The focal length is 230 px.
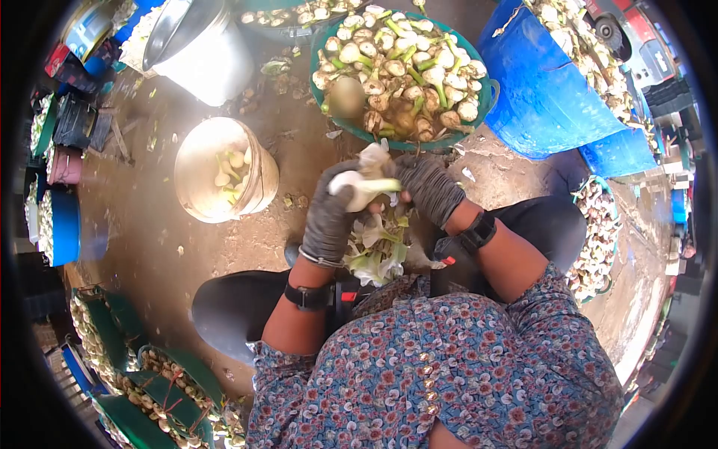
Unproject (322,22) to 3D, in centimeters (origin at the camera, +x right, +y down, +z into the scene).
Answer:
(-12.7, -60.3, 53.5)

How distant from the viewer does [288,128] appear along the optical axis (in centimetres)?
71.5

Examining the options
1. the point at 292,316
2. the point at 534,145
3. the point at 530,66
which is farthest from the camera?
the point at 534,145

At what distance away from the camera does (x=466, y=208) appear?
289mm

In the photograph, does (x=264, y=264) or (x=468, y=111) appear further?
(x=264, y=264)

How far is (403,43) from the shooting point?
1.686ft

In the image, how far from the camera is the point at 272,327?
0.944ft

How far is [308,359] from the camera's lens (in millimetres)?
275

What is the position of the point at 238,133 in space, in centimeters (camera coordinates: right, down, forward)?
(-39.0, -24.3, 61.5)

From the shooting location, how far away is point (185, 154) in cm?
46.8

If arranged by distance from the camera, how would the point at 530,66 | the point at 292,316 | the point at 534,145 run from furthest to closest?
the point at 534,145 → the point at 530,66 → the point at 292,316

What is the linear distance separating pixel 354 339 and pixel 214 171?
2.190 ft

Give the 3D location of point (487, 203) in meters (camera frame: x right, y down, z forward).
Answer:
(0.443, -0.027, 0.730)

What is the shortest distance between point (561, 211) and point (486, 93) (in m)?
0.428

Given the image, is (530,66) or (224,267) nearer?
(530,66)

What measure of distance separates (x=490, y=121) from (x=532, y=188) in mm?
324

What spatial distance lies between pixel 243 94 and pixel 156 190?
0.574 metres

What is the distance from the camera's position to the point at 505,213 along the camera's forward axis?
0.402 meters

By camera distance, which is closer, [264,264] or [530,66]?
[530,66]

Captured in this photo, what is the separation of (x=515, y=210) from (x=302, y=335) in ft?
1.454

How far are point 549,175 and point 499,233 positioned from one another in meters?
0.818

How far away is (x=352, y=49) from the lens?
1.586 feet

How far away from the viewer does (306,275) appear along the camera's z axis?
0.952ft
